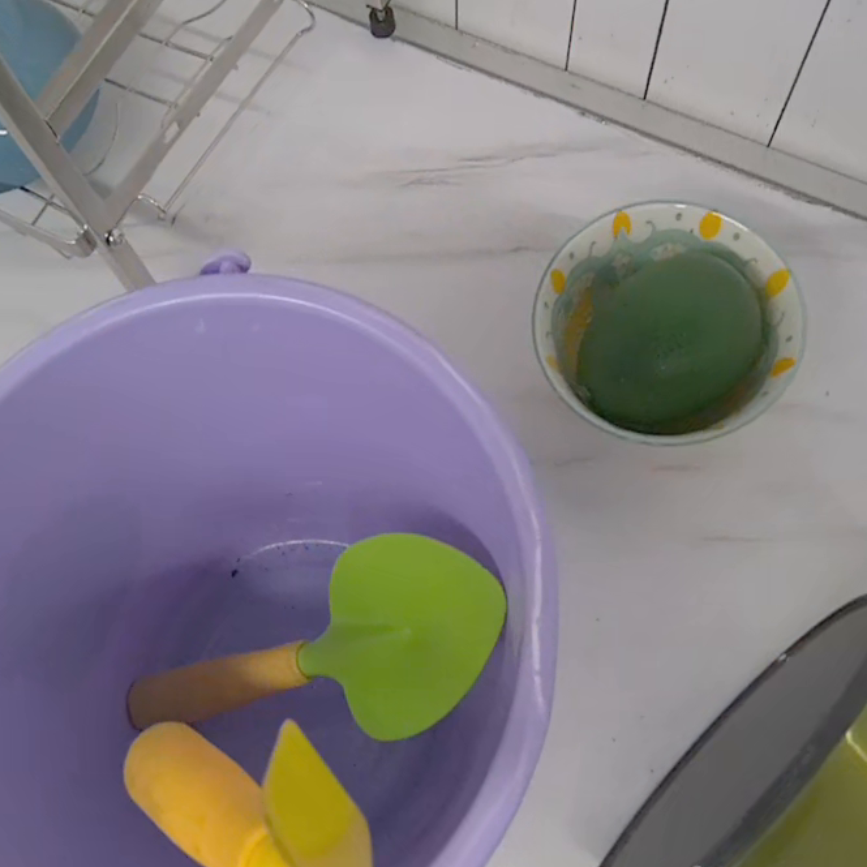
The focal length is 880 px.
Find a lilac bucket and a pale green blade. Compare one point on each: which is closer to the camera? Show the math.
Lilac bucket: pixel (128, 514), depth ≈ 36.2 cm
Pale green blade: pixel (406, 649), depth ≈ 32.1 cm
Comparison: 32.1 < 36.2
Closer: pale green blade
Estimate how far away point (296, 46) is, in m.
0.556
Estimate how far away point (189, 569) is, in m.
0.420
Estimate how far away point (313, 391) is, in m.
0.320
